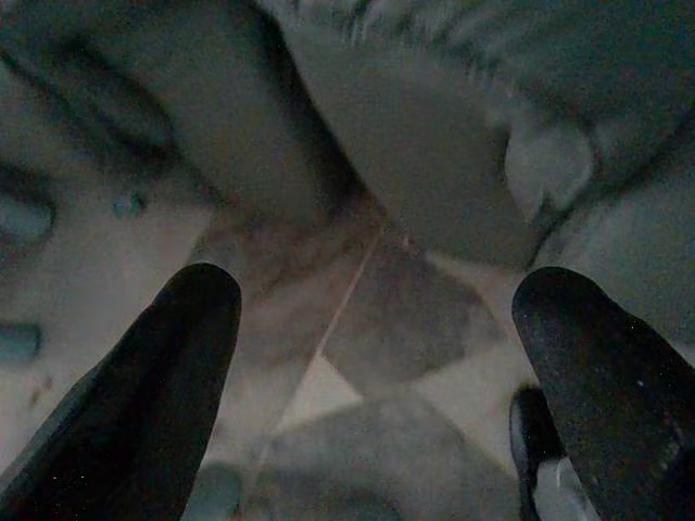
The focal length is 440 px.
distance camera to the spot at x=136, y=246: 0.850 m
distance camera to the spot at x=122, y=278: 0.841 m
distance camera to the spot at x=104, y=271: 0.855 m
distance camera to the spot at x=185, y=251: 0.822 m
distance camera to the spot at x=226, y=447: 0.707 m
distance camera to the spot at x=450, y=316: 0.663 m
